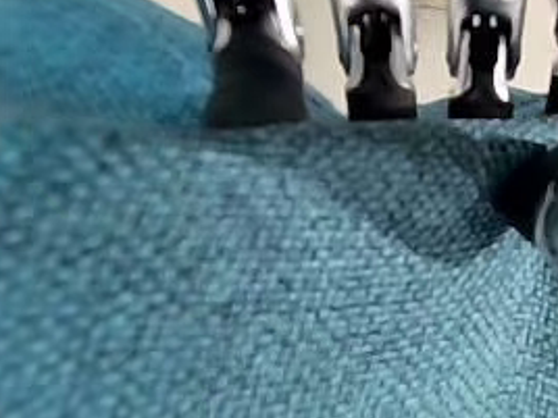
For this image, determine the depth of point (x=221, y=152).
9.4 centimetres
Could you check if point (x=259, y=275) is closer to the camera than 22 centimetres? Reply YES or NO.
YES
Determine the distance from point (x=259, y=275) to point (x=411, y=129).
3.3 centimetres
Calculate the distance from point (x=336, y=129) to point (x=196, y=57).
3.7 centimetres
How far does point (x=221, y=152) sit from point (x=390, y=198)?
2.6 centimetres
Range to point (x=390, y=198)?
10.0 centimetres
